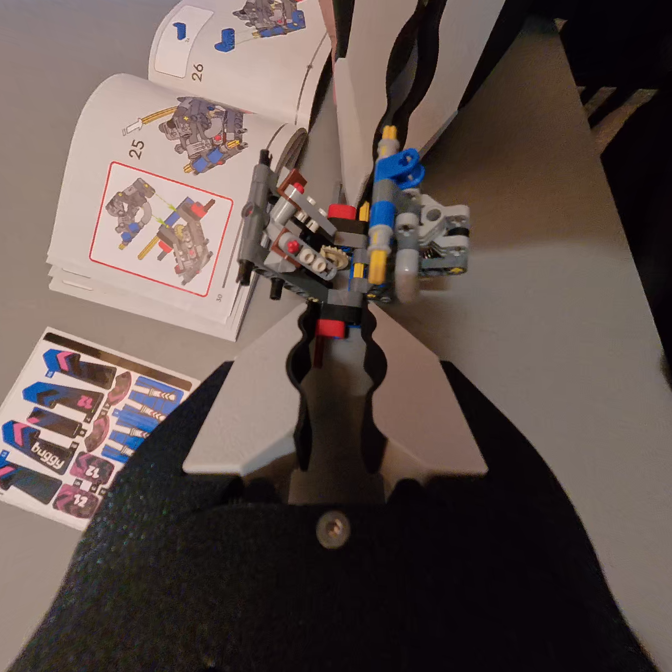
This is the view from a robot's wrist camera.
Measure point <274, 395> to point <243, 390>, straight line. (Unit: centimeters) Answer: Looks like 1.0 cm.
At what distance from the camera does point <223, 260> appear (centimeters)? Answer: Roughly 14.7 cm from the viewpoint.
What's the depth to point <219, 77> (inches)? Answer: Point <219, 77> sits about 6.7 in away.
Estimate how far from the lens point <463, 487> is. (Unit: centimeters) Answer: Close to 6.0 cm.
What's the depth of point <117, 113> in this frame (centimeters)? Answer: Looks like 14.6 cm.
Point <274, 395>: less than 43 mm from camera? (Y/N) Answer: N
